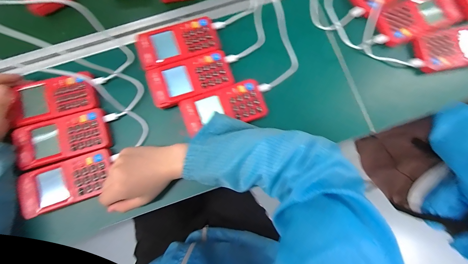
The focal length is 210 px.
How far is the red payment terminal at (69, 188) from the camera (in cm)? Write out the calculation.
Endpoints: (17, 193), (110, 163)
True size: about 15.2 cm
Apparent size = sqrt((110 - 17)^2 + (193 - 163)^2) = 98 px
Distance from the camera = focal length * true size / apparent size = 210 * 15.2 / 98 = 32.6 cm
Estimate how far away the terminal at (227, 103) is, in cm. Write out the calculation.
Endpoints: (183, 122), (263, 96)
True size: about 14.1 cm
Apparent size = sqrt((263 - 183)^2 + (122 - 96)^2) = 84 px
Distance from the camera = focal length * true size / apparent size = 210 * 14.1 / 84 = 35.2 cm
